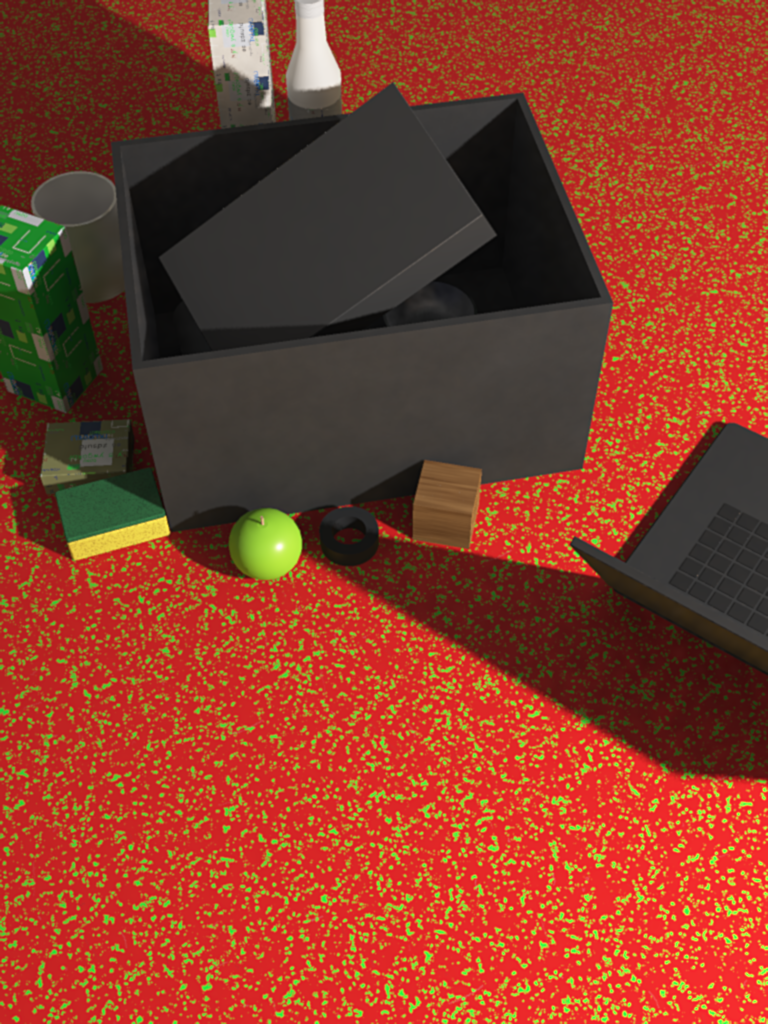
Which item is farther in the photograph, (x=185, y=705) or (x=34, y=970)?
(x=185, y=705)

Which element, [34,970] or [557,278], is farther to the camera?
[557,278]

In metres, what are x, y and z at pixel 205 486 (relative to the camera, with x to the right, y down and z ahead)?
(-0.161, -0.023, 1.155)

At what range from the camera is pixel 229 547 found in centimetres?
114.5

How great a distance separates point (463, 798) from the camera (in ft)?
3.395

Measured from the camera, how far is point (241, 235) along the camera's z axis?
1.126m

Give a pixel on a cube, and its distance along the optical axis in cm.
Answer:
(446, 504), 114.9 cm

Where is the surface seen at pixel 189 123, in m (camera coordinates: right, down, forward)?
(-0.240, -0.480, 1.579)

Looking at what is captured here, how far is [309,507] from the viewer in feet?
3.965

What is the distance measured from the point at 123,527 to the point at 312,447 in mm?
189

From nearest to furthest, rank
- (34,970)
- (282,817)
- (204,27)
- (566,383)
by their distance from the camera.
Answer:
1. (34,970)
2. (282,817)
3. (566,383)
4. (204,27)

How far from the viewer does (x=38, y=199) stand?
4.398 ft

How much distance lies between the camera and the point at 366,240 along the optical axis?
42.83 inches

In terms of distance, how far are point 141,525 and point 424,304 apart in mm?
406

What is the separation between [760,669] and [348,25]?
1.060 m

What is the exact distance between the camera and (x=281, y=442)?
1.127 m

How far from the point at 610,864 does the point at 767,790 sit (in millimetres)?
148

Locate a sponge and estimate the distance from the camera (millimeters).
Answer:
[111, 513], 1170 millimeters

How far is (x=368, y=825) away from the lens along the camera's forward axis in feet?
3.351
